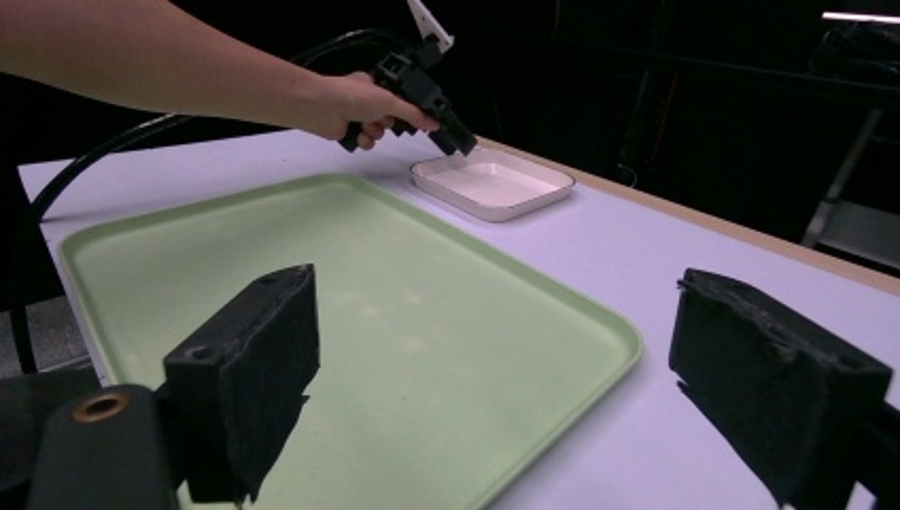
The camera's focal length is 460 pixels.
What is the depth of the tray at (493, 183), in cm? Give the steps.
Physical size ≈ 16.5 cm
Edge pixels: (421, 162), (550, 205)
Size in pixels = √((550 − 421)² + (205 − 162)²) = 136 px
Depth = focal length × physical size / size in pixels = 460 × 16.5 / 136 = 55.8 cm
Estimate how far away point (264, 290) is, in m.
0.085
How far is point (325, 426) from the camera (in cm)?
23.8
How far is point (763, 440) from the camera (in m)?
0.075
